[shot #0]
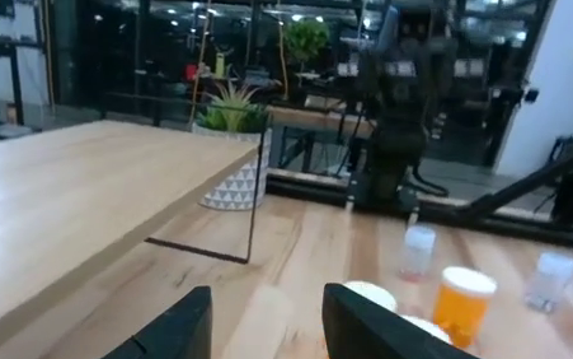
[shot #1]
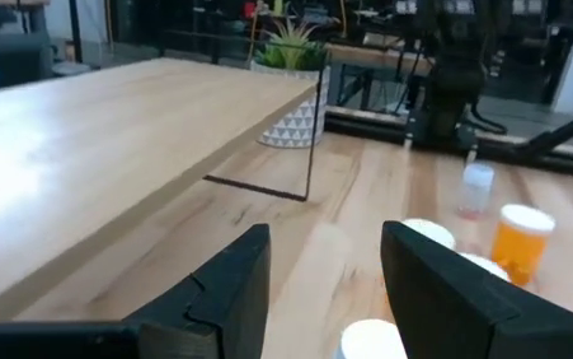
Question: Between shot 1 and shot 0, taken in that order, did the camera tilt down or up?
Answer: Up.

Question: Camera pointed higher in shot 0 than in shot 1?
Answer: Yes.

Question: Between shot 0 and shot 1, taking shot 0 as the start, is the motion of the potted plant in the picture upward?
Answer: Yes.

